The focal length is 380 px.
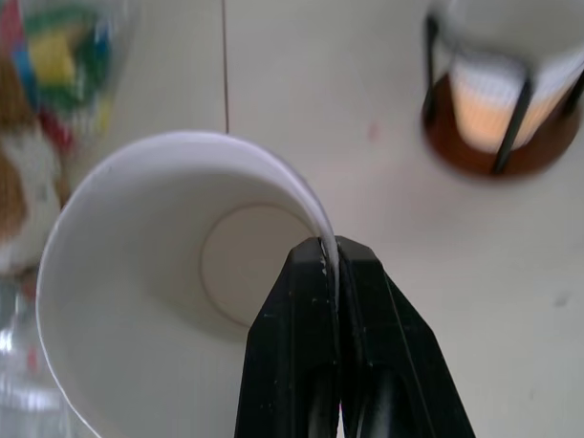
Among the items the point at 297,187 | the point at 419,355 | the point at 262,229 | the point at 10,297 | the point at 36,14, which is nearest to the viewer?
the point at 419,355

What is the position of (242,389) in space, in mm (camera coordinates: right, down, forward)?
(-8, 26, 57)

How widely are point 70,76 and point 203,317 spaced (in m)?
0.357

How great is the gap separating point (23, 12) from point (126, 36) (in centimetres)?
10.3

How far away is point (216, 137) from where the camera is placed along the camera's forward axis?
8.2 cm

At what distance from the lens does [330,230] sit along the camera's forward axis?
85mm

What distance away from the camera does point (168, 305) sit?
0.137 meters

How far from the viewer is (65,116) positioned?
0.377m

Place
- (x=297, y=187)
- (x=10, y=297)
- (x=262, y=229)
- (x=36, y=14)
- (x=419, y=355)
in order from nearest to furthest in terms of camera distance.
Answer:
(x=419, y=355)
(x=297, y=187)
(x=262, y=229)
(x=10, y=297)
(x=36, y=14)

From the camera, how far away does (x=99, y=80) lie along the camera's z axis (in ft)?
1.308

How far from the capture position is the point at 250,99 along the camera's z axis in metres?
0.365

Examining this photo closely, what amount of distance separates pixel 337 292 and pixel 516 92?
6.89 inches

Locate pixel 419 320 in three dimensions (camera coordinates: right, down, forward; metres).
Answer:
(0.022, 0.018, 0.065)

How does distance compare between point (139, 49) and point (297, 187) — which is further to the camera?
point (139, 49)

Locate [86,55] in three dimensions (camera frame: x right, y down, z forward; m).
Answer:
(-0.217, -0.172, 0.391)

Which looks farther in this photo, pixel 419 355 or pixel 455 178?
pixel 455 178

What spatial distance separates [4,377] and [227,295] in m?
0.238

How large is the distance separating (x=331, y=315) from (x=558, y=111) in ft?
0.893

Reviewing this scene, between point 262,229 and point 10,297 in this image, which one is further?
point 10,297

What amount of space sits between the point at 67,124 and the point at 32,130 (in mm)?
58

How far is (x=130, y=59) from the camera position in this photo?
44.0 centimetres

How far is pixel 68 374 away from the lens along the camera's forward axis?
87 mm

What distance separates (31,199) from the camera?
0.956ft
